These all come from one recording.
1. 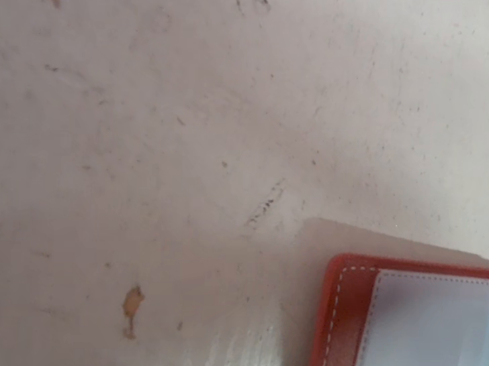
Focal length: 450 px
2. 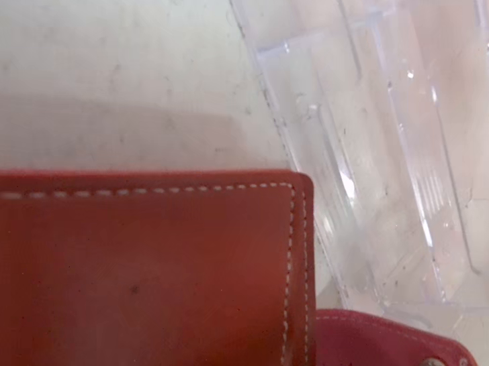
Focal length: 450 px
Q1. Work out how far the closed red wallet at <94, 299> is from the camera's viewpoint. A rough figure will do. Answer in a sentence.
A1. The z-distance from the camera to the closed red wallet at <94, 299> is 4 in.

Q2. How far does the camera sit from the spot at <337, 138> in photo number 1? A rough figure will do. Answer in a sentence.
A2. The spot at <337, 138> in photo number 1 has a depth from the camera of 5 in.

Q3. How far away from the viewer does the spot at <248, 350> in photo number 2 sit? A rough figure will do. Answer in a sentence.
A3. The picture puts the spot at <248, 350> in photo number 2 at a depth of 4 in.

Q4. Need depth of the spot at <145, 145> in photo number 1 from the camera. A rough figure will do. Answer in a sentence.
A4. The distance between the camera and the spot at <145, 145> in photo number 1 comes out to 4 in.

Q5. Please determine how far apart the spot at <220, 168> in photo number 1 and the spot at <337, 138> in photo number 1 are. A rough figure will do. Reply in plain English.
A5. Straight-line distance, the spot at <220, 168> in photo number 1 to the spot at <337, 138> in photo number 1: 1 in.

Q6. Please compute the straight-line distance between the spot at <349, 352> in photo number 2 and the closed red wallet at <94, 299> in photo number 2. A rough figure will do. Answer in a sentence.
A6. distance from the spot at <349, 352> in photo number 2 to the closed red wallet at <94, 299> in photo number 2 is roughly 3 in

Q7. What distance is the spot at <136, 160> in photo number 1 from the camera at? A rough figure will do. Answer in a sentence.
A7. The spot at <136, 160> in photo number 1 appears at a camera distance of 4 in.

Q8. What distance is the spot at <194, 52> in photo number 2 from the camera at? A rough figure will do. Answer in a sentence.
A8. The z-distance from the camera to the spot at <194, 52> in photo number 2 is 5 in.

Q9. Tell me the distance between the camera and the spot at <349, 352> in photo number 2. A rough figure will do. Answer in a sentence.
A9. The range from the camera to the spot at <349, 352> in photo number 2 is 5 in.

